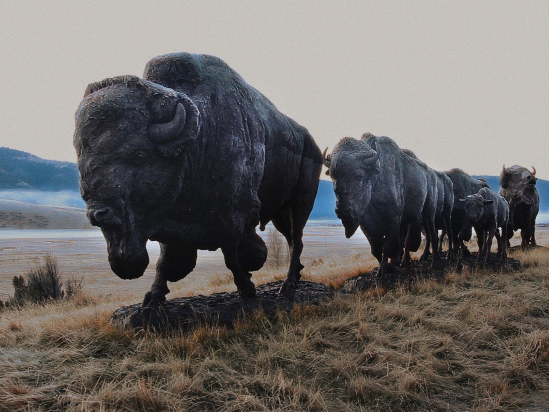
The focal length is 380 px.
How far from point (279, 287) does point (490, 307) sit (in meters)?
2.98

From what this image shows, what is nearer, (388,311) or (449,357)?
(449,357)

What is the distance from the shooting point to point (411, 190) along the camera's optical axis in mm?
7103

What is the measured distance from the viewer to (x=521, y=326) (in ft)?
14.1

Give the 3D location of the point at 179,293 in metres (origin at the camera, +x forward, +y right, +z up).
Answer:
(7.33, -1.81, -1.67)

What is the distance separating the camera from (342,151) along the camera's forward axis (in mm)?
6005

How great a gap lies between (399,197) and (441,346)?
10.9 feet

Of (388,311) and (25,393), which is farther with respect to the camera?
(388,311)

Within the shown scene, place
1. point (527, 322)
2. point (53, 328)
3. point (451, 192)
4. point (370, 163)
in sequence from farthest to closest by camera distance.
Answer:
point (451, 192) → point (370, 163) → point (527, 322) → point (53, 328)

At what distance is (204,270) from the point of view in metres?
13.6

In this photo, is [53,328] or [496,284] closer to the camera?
[53,328]

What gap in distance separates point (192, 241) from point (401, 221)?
472cm

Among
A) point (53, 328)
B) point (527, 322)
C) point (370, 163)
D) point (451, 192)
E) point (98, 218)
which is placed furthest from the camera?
point (451, 192)

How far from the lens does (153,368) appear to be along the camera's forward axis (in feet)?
9.91

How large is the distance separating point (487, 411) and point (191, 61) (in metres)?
4.11

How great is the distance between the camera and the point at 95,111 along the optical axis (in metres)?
3.15

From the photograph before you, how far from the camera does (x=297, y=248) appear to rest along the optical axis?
5548 mm

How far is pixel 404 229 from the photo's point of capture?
757 centimetres

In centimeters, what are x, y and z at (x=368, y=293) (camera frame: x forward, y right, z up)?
(572, 146, -135)

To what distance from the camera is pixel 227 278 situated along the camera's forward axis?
32.6ft

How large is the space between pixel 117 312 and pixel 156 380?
1.59m

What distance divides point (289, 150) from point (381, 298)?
256 cm

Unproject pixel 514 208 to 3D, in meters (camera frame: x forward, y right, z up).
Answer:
(12.13, 8.00, -0.08)
